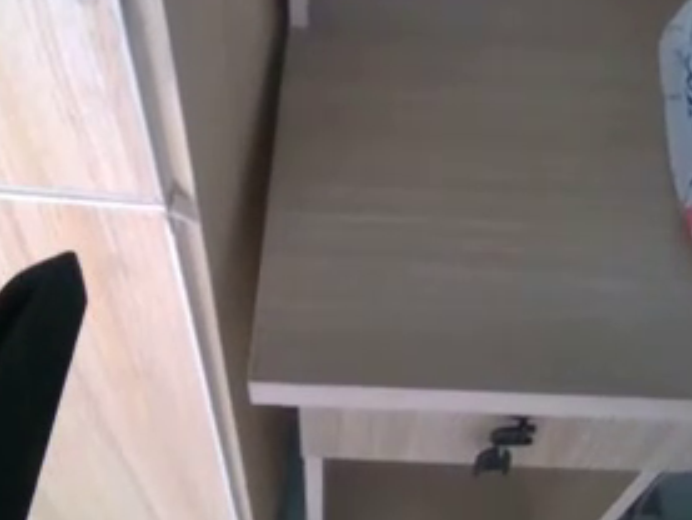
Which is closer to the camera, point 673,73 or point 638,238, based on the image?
point 638,238

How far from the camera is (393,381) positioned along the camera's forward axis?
1.620 ft

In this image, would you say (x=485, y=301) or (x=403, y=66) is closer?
(x=485, y=301)

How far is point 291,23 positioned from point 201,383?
30.0 centimetres

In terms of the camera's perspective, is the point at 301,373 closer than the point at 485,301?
Yes

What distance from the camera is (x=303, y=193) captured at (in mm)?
581

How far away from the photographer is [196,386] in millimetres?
581

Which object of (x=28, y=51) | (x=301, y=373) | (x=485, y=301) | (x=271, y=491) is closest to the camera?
(x=28, y=51)

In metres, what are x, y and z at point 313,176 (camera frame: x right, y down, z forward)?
(-0.023, -0.058, 0.591)

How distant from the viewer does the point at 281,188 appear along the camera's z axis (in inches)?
23.00

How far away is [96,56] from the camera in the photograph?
1.151 ft

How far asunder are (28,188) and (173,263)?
8.7cm

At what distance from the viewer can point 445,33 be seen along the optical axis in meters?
0.69

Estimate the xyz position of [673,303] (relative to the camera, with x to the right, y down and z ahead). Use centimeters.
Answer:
(21.1, 2.9, 53.8)

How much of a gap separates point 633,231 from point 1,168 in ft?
1.32

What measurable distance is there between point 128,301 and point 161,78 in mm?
169

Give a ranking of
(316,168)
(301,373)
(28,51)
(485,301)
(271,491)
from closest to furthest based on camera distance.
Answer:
(28,51) → (301,373) → (485,301) → (316,168) → (271,491)

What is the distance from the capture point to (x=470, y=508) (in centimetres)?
105.1

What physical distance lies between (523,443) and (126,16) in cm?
36.0

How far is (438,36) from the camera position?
69.0 centimetres

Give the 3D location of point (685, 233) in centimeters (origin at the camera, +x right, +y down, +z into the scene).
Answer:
(23.2, -1.7, 57.4)

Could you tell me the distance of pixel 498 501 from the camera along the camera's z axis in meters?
1.06

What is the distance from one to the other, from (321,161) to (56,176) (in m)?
0.23
